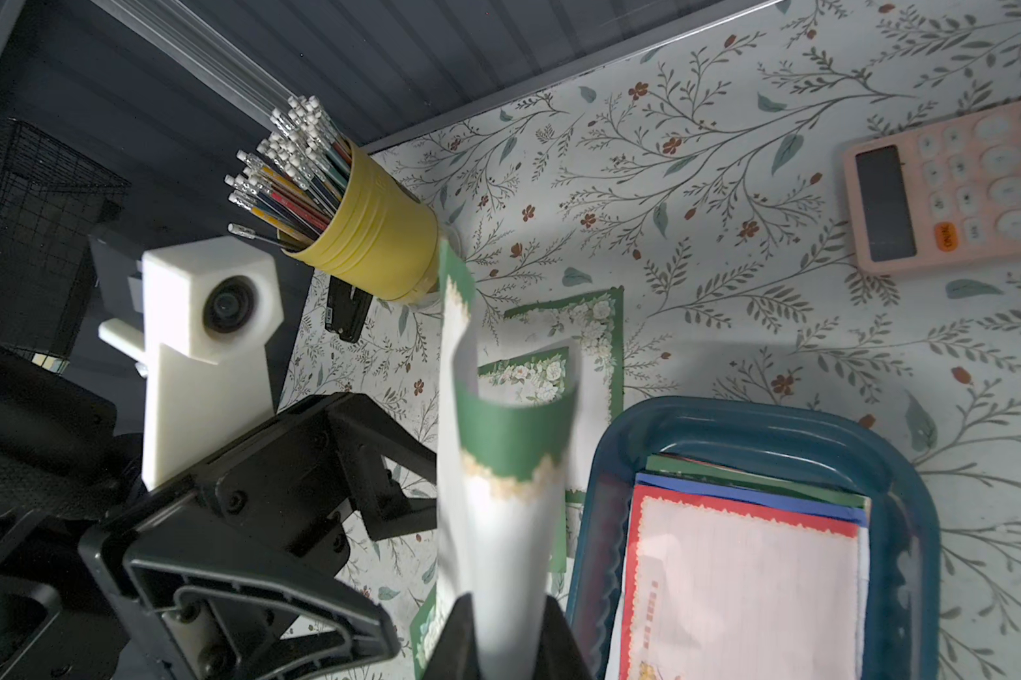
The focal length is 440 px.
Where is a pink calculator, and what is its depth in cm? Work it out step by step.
Position in the image: (995, 187)
Edge pixels: (996, 107), (1018, 256)
Size in pixels = √((1018 - 996)² + (256 - 107)²) = 151 px
Real size ≈ 8.7 cm
Distance = focal length · real size / size in pixels = 440 · 8.7 / 151 = 25.4 cm
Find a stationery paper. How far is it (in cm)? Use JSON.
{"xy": [743, 578], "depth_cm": 26.7}
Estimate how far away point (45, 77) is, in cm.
46.8
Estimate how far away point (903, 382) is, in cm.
26.0
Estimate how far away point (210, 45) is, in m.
0.562
